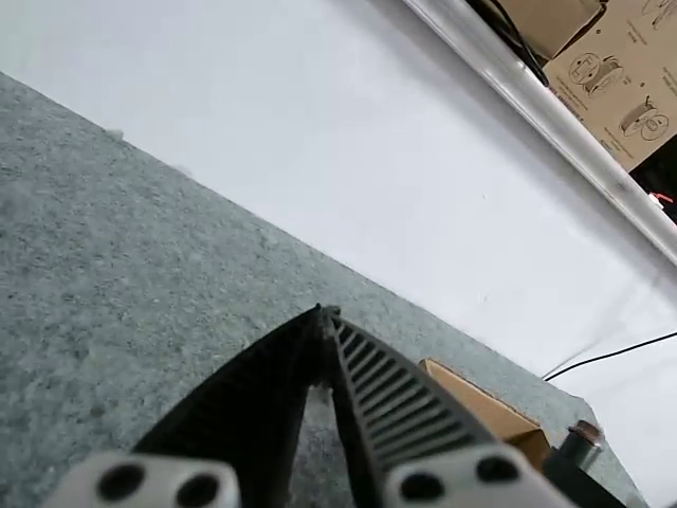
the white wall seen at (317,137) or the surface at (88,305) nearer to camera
It looks like the surface at (88,305) is nearer.
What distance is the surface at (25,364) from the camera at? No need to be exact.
Roughly 220 mm.
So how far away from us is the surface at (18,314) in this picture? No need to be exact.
Approximately 236 mm.
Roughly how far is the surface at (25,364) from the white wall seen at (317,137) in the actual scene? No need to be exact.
307 mm or so.
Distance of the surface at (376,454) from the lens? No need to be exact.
84 mm or so.
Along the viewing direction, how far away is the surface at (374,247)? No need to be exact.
Looks like 532 mm.
